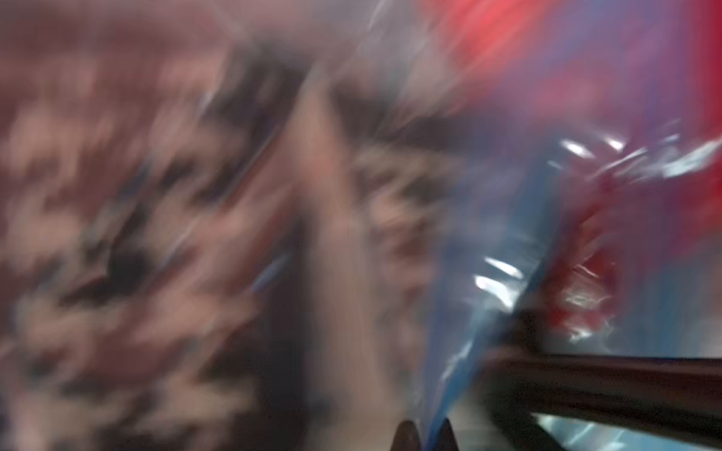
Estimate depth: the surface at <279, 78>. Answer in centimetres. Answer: ~13.9 centimetres
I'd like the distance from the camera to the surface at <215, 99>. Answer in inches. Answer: ~5.4 inches
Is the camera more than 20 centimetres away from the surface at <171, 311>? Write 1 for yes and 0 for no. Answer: 0
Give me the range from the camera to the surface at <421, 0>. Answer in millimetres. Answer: ~141 millimetres
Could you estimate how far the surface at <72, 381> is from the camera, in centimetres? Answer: ~13.7 centimetres
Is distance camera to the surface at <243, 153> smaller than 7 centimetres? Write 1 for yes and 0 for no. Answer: 0
